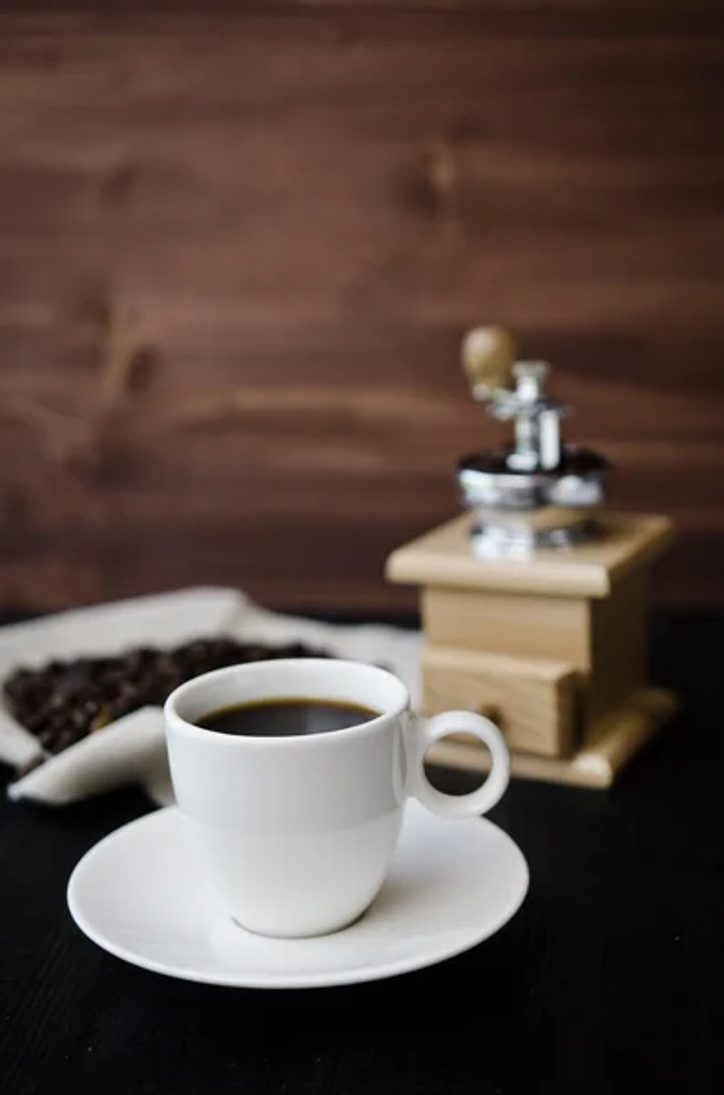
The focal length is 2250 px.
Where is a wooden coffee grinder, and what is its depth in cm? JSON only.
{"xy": [537, 590], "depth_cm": 87.7}
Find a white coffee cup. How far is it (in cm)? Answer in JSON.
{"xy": [309, 789], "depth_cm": 68.6}
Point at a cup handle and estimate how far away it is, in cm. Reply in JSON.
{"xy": [475, 796], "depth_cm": 74.3}
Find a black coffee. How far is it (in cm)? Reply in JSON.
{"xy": [287, 718], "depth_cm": 74.7}
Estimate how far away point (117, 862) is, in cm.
74.6
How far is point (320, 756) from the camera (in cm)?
68.4
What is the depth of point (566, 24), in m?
1.192
